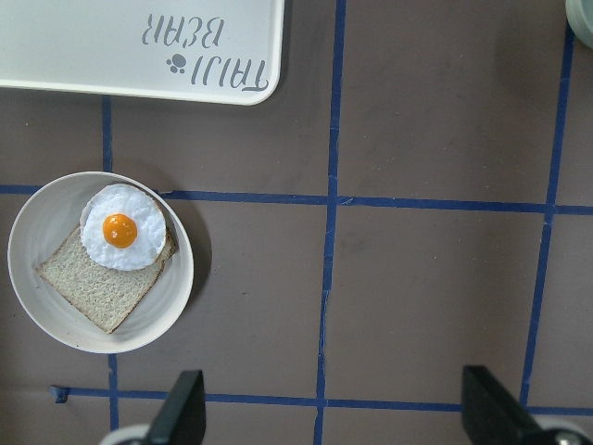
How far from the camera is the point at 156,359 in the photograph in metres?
0.508

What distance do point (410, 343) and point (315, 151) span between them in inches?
9.73

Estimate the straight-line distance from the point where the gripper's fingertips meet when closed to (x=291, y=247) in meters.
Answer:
0.327

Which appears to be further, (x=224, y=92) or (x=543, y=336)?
(x=543, y=336)

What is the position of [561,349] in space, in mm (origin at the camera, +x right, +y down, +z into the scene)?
(306, 148, 500)

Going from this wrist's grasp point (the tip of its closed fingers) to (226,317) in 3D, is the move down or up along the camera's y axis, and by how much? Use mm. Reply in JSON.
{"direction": "down", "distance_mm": 52}

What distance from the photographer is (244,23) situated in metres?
0.449

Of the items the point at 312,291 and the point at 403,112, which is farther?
the point at 312,291

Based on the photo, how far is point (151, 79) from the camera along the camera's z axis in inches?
18.01

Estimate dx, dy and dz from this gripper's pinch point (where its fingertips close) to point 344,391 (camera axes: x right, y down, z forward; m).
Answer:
(0.043, 0.143, 0.352)

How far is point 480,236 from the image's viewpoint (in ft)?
1.577

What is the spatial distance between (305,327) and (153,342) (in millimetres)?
179

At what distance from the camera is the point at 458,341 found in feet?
1.641

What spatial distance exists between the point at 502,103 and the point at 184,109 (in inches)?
13.37

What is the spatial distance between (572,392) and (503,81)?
37.1cm

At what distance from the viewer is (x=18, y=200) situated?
0.482 m

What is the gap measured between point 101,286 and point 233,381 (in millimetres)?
187

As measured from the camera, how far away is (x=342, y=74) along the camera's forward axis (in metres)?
0.456

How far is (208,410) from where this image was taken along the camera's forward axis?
0.518 meters

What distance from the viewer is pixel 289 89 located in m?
0.459

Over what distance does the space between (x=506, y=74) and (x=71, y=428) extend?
2.123ft

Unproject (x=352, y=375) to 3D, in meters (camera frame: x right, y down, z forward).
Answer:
(0.064, 0.181, 0.509)

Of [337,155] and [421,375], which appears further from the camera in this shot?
[421,375]

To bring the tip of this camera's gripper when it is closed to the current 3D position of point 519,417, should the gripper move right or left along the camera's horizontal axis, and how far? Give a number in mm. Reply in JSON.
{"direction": "right", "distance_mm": 46}

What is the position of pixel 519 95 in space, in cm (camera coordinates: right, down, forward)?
(23.4, -13.5, 45.6)
